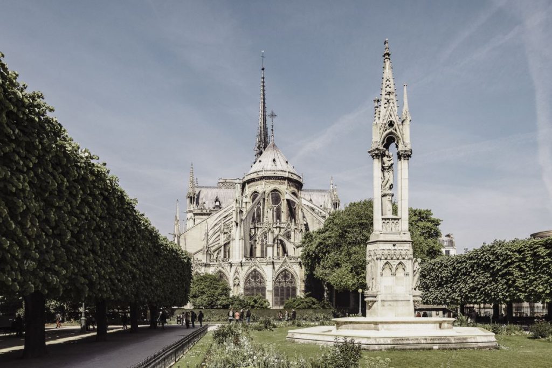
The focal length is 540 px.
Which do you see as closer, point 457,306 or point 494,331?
point 494,331

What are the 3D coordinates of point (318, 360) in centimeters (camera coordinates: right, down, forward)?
(85, 356, 1094)

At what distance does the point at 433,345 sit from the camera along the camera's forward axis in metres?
17.7

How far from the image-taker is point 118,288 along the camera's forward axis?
25.7m

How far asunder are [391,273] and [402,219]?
2267 millimetres

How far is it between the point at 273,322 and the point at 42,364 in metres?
23.2

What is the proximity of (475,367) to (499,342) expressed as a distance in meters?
9.44

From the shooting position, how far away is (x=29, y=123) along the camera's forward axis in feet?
57.7

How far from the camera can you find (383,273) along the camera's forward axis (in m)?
21.1

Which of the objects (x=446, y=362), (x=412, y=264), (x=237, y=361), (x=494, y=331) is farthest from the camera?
(x=494, y=331)

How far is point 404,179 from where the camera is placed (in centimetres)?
2252

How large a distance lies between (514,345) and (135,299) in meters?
20.0

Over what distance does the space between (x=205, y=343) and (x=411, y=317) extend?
1056cm

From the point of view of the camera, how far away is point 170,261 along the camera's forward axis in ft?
137

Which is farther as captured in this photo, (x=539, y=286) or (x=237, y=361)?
(x=539, y=286)

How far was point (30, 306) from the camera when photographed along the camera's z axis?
70.6 ft

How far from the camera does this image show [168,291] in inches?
1590

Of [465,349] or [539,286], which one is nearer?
[465,349]

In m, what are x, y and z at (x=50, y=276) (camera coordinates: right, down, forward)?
(-7.43, 3.05, 17.84)

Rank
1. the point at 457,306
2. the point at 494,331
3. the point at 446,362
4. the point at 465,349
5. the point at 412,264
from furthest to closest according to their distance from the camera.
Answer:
the point at 457,306
the point at 494,331
the point at 412,264
the point at 465,349
the point at 446,362

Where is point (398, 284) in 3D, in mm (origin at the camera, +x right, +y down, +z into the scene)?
(4735, 3888, 21016)

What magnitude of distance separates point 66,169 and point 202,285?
52.9 meters

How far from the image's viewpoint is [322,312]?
59594 mm
